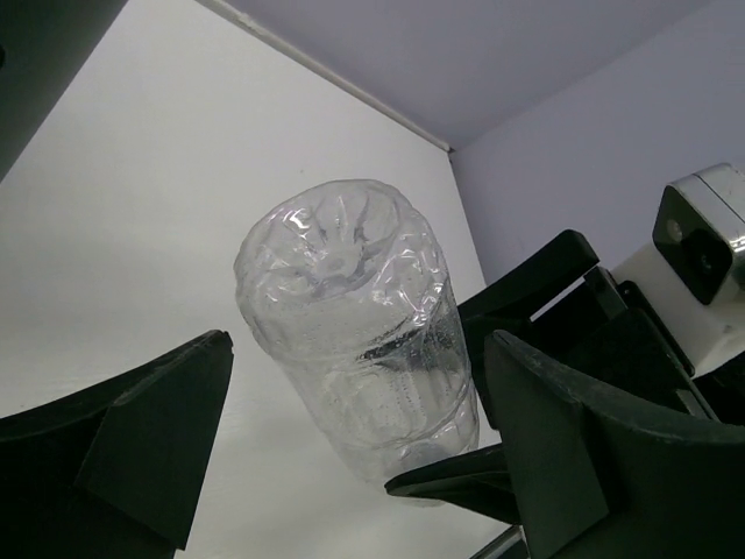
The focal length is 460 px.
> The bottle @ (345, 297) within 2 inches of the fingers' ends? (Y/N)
Y
